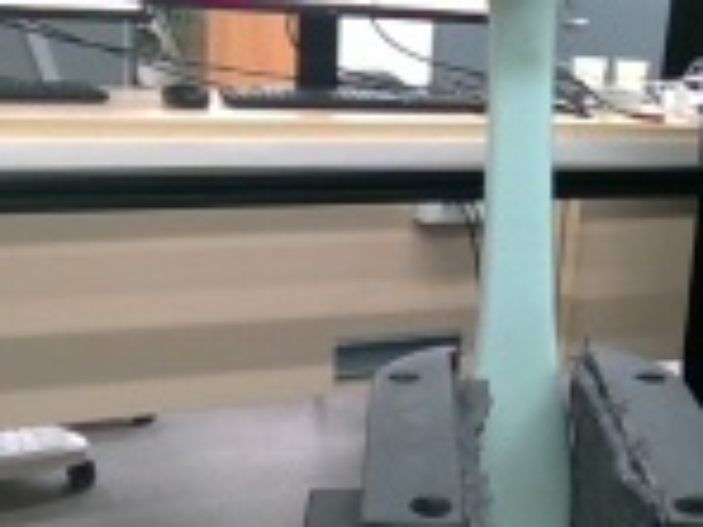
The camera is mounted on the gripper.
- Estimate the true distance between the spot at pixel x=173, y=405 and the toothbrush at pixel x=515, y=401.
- The estimated distance from the toothbrush at pixel x=515, y=401 to the spot at pixel x=173, y=405 is 150 cm.
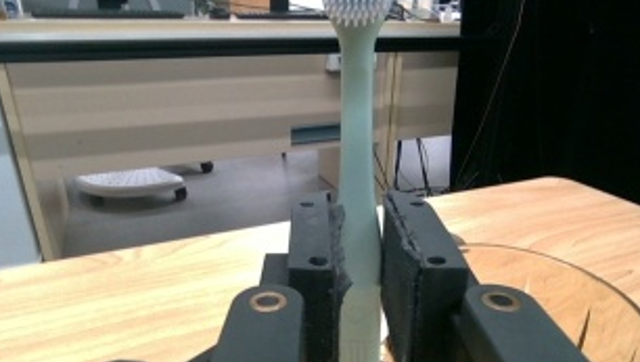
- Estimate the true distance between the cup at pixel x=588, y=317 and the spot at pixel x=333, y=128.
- The estimated distance from the spot at pixel x=333, y=128 to the cup at pixel x=588, y=317 is 153 cm.
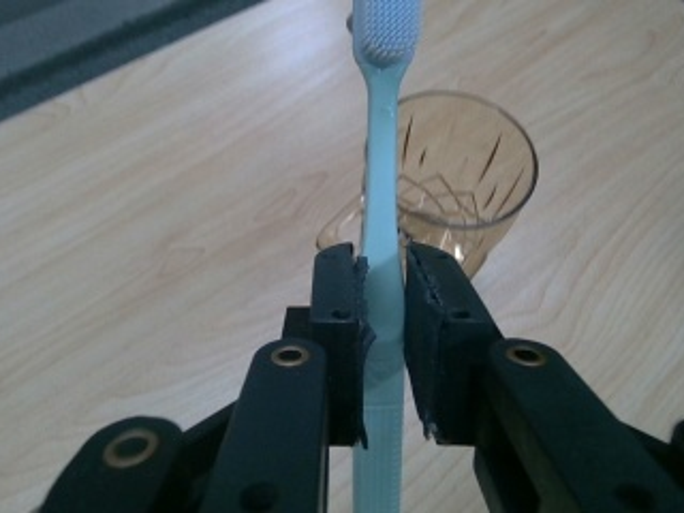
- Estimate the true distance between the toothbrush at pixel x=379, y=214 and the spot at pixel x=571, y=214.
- The estimated distance from the spot at pixel x=571, y=214 to the toothbrush at pixel x=379, y=214 is 24 cm.
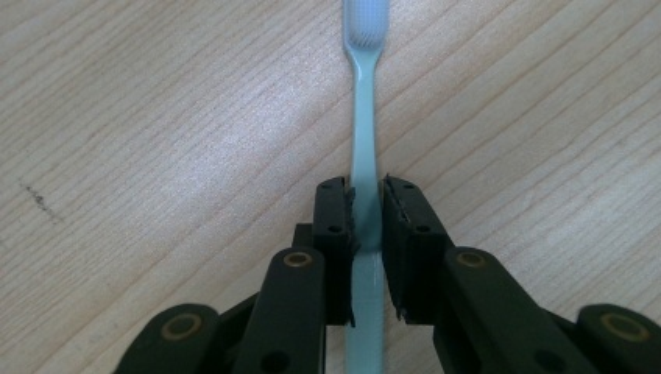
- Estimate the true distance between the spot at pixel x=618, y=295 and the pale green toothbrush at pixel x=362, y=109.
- The estimated distance from the pale green toothbrush at pixel x=362, y=109 to the spot at pixel x=618, y=295 is 11 cm.
